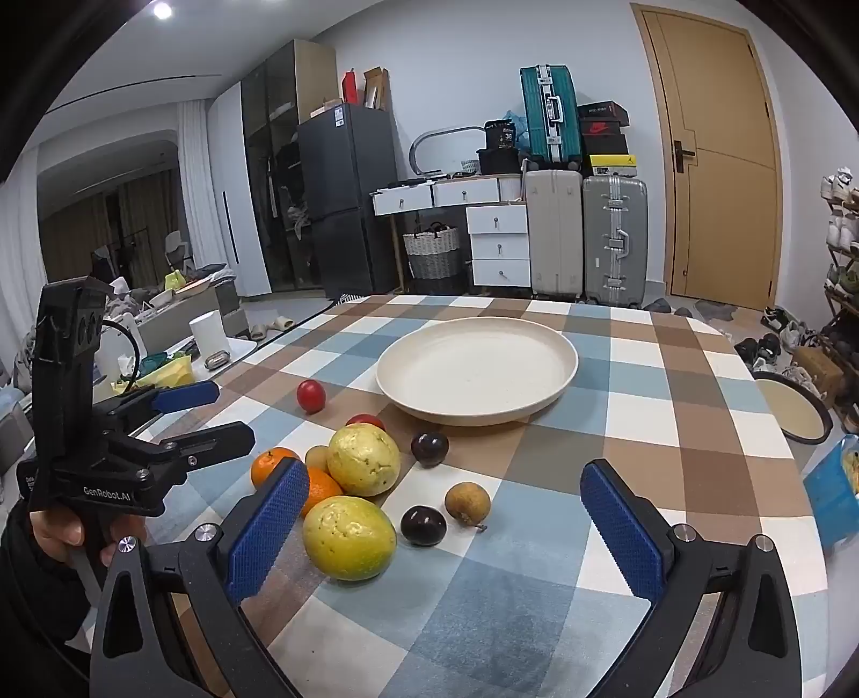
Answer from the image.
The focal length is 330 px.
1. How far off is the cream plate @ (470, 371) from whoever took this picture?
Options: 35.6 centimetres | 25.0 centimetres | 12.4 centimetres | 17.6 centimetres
35.6 centimetres
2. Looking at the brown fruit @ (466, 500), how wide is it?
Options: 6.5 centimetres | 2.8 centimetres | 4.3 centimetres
2.8 centimetres
